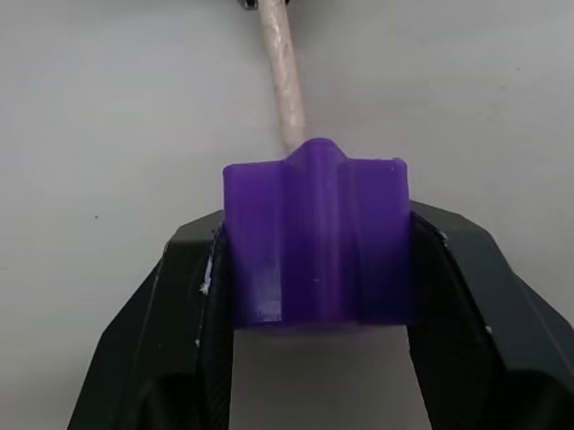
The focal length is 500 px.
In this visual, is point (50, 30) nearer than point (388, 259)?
No

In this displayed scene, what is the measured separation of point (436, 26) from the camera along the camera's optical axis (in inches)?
4.59

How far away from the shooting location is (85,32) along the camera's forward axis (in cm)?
11.6

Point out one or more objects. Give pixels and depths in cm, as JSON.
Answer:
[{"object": "purple block", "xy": [317, 246], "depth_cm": 7.7}]

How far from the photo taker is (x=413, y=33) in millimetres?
116

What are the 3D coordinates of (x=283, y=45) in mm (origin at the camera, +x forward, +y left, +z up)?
(101, 1, 35)

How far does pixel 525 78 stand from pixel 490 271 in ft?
0.212

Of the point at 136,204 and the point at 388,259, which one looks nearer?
the point at 388,259

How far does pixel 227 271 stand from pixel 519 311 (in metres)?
0.041

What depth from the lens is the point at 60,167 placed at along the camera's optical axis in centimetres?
10.6

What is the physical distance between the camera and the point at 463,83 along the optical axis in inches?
4.41

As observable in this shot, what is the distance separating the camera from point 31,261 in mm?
99

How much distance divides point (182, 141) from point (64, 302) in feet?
0.133

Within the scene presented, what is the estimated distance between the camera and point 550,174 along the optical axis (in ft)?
0.347

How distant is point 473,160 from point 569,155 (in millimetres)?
21

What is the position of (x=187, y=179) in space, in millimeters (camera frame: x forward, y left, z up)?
(104, 21, 7)

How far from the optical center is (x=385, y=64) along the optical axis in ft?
0.370

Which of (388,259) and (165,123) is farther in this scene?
(165,123)
